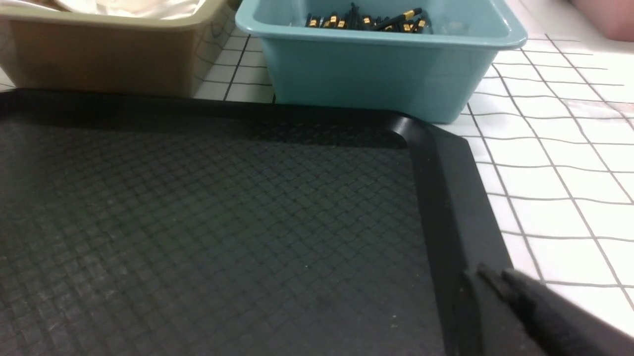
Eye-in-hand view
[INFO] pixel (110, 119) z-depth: 0.403 m
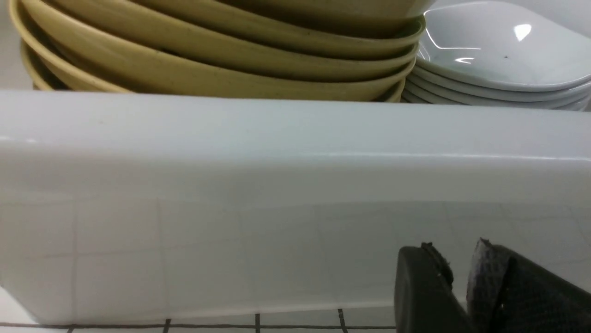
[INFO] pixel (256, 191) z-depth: 0.116 m
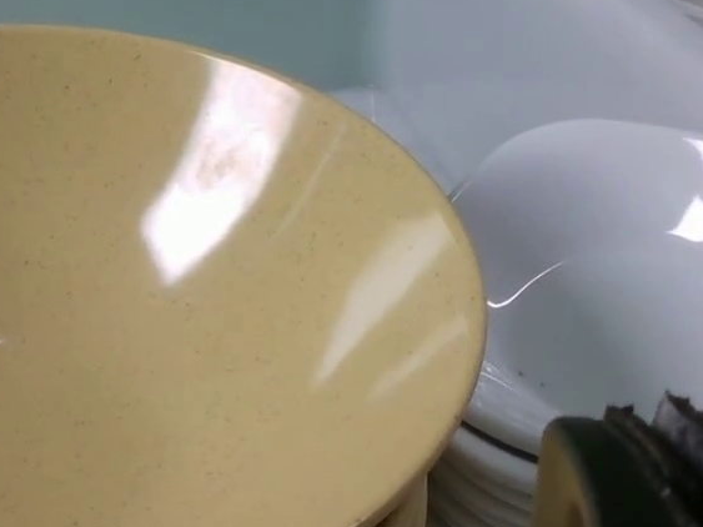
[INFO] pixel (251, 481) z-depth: 0.278 m
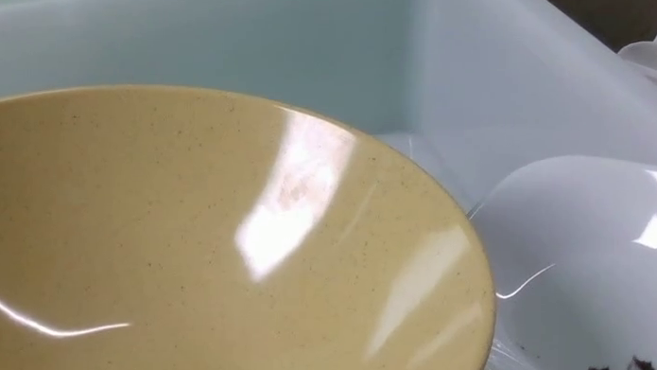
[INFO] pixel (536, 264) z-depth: 0.353 m
